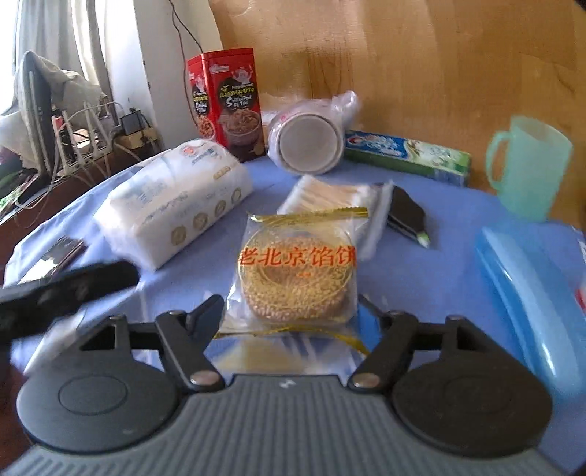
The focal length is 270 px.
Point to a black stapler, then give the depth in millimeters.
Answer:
(407, 214), 213 millimeters

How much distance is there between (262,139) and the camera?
42.2 centimetres

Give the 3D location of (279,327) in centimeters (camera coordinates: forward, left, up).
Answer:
(13.8, 0.3, -4.9)

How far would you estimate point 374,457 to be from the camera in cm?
3.4

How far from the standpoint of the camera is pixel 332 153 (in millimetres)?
321

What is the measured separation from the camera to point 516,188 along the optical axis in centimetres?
20.8

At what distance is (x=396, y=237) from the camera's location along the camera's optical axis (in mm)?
210

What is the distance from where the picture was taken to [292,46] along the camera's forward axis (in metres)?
0.406

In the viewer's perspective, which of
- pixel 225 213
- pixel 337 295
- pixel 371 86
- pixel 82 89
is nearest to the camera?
pixel 337 295

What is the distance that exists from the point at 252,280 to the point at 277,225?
3.4 centimetres

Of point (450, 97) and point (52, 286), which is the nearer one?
point (52, 286)

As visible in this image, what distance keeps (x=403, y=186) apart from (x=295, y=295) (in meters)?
0.216

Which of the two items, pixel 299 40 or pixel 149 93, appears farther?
pixel 149 93

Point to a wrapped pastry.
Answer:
[296,275]

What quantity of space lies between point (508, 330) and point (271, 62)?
0.544m

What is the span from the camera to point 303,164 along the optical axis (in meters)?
0.325

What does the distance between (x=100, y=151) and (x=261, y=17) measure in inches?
20.20

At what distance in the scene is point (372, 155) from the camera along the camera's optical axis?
0.336 m

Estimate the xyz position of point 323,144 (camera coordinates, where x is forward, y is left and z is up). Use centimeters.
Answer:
(31.7, -4.7, 11.1)
